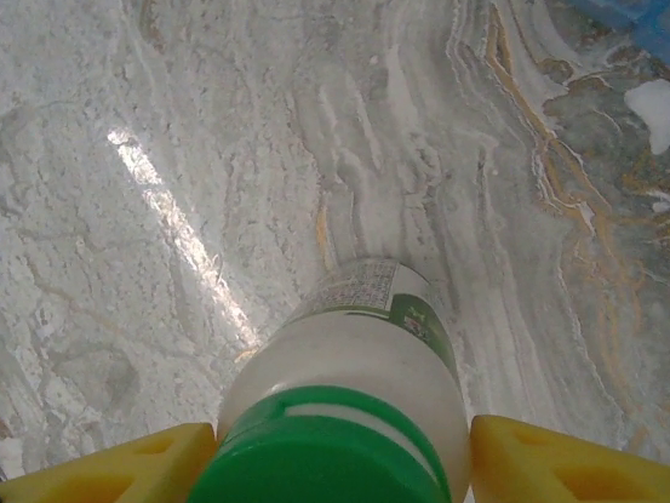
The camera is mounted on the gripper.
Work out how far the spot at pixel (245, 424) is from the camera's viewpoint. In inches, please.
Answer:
Roughly 2.9 in
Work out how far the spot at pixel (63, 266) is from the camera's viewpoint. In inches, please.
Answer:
Roughly 7.2 in
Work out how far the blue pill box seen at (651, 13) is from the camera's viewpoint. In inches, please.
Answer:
Roughly 4.8 in
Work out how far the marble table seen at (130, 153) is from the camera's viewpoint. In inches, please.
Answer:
Roughly 6.7 in
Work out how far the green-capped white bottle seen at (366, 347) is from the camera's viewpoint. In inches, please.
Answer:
Roughly 3.4 in
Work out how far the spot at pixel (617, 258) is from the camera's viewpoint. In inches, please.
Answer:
Roughly 6.0 in
